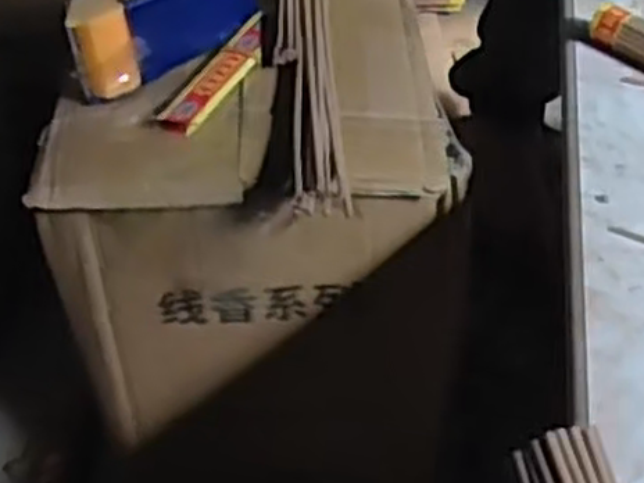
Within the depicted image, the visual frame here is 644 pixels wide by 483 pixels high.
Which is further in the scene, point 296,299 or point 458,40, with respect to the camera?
point 458,40

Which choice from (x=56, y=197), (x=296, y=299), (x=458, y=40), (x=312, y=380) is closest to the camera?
(x=56, y=197)

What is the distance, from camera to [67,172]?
64.6 cm

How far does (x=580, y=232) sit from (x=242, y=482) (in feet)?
1.450

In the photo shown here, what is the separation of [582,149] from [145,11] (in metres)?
0.290

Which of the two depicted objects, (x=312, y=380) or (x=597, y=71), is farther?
(x=312, y=380)

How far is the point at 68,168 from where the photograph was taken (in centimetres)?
64.8

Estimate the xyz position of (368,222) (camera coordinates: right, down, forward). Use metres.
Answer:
(0.031, -0.012, 0.683)

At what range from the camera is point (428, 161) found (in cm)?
65.5

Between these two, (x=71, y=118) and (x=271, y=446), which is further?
(x=271, y=446)

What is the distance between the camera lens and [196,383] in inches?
29.63

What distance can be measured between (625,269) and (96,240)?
327 mm

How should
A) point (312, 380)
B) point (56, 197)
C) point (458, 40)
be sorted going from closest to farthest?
1. point (56, 197)
2. point (312, 380)
3. point (458, 40)

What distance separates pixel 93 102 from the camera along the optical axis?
687 millimetres

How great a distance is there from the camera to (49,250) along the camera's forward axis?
26.46 inches

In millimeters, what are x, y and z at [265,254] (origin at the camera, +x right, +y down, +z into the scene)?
(-37, 9, 685)

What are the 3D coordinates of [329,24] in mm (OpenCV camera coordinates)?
(5, -154, 735)

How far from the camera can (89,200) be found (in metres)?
0.639

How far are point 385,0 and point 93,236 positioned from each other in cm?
28.9

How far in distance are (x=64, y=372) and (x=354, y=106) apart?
0.381 meters

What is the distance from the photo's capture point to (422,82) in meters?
0.735

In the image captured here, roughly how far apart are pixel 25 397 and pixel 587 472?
0.747 metres

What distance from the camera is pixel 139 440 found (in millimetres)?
799
